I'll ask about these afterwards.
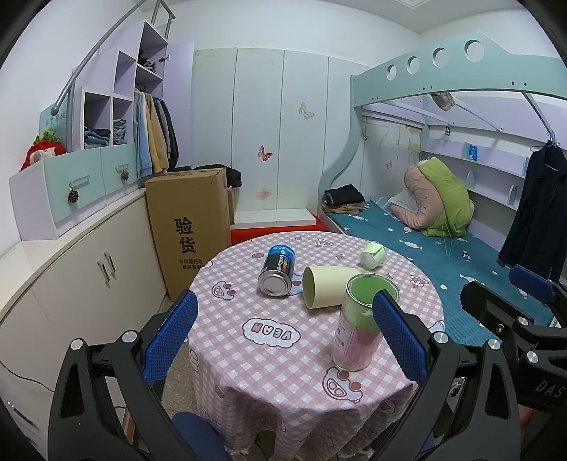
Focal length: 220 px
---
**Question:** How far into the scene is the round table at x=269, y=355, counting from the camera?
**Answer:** About 29.4 centimetres.

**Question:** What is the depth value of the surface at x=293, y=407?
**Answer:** About 21.3 centimetres.

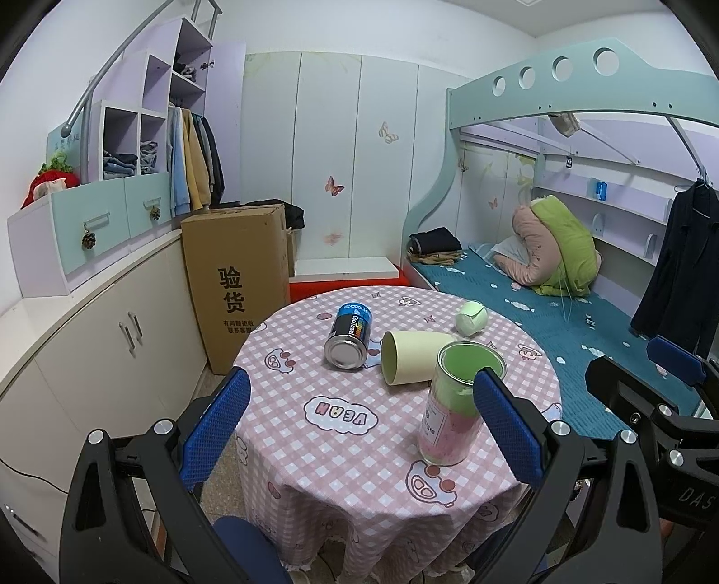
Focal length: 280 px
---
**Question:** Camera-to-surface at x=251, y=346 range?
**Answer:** About 46.9 centimetres.

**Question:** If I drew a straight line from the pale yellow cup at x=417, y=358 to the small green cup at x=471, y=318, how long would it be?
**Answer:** About 18.7 centimetres.

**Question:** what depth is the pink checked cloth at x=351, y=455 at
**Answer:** About 28.2 centimetres.

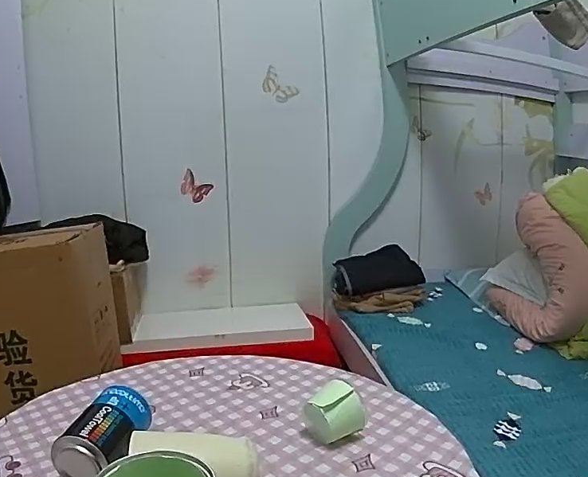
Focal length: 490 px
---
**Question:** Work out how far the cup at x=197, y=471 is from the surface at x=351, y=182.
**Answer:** About 179.2 centimetres.

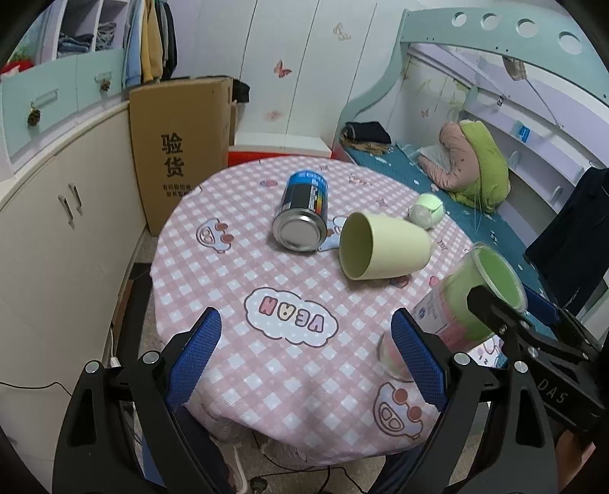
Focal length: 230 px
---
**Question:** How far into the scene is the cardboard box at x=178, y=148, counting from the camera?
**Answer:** About 87.3 centimetres.

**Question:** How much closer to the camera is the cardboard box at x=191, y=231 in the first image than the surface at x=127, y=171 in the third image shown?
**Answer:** 63.9 centimetres.

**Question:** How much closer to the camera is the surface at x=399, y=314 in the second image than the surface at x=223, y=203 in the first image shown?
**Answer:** 63.8 centimetres.

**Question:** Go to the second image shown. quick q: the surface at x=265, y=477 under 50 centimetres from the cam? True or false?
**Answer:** True.

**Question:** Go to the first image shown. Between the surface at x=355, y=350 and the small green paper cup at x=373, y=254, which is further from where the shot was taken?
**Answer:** The small green paper cup at x=373, y=254.

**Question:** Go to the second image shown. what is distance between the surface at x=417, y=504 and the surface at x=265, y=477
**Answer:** About 18.0 centimetres.

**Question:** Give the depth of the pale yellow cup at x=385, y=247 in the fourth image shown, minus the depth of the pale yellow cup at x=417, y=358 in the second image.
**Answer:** -12.4 centimetres.

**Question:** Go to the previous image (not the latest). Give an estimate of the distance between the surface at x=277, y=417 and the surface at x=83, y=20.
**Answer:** About 175.3 centimetres.

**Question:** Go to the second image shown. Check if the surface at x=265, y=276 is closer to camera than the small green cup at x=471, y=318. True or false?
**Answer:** False.

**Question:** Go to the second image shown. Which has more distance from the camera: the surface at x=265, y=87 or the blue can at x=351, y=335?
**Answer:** The surface at x=265, y=87.

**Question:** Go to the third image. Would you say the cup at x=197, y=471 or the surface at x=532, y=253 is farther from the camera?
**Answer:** The surface at x=532, y=253.

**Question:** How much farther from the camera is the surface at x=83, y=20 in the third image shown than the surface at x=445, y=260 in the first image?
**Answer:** 62.3 centimetres.

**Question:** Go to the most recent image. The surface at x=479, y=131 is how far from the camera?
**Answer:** About 115.9 centimetres.

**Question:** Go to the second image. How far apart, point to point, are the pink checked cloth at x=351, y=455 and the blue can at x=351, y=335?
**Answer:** About 17.3 centimetres.

